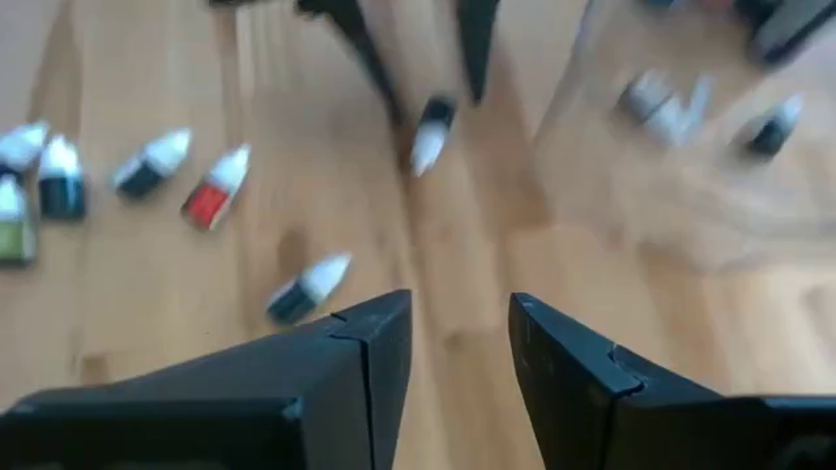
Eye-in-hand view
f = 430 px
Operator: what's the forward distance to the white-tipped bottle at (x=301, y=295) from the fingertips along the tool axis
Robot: Roughly 0.094 m ahead of the tips.
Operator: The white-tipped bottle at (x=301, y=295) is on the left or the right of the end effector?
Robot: Hmm, left.
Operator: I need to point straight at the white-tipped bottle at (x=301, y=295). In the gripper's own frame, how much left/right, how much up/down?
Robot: Go 0.074 m left and 0.047 m down.
